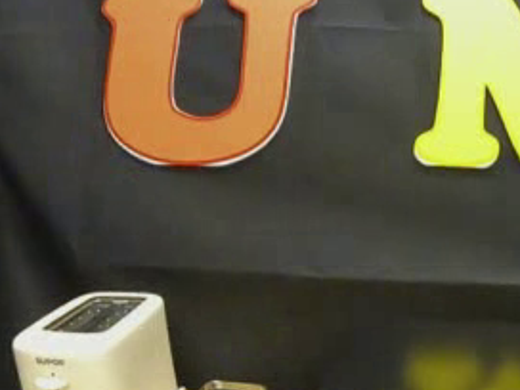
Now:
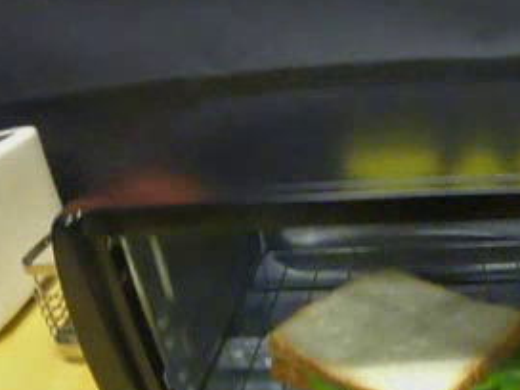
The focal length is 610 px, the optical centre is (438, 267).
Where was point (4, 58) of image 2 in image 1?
[127, 222]
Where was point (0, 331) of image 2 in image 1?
out of view
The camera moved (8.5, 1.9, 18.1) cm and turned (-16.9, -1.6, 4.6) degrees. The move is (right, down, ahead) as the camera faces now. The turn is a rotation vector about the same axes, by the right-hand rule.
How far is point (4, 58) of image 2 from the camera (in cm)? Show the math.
In image 1: (127, 222)
Lens distortion: too large to triangulate
Depth ≈ 53.9 cm
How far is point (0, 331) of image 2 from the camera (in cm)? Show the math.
In image 1: out of view, so can't triangulate
Depth ≈ 43.1 cm
